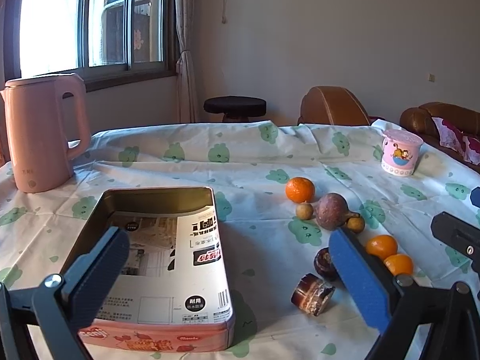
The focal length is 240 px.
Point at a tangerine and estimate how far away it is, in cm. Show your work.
Position in the image: (299, 188)
Endpoints: (285, 190), (315, 190)
Size in pixels = 315 − 285 = 30 px
Physical size ≈ 4.6 cm
Distance = focal length × physical size / size in pixels = 240 × 4.6 / 30 = 36.8 cm
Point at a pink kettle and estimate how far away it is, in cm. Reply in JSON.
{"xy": [40, 152], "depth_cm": 34.7}
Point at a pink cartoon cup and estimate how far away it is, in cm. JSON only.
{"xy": [400, 145], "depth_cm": 41.3}
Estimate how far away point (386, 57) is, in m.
2.034
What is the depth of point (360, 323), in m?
0.158
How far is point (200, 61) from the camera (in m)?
2.557
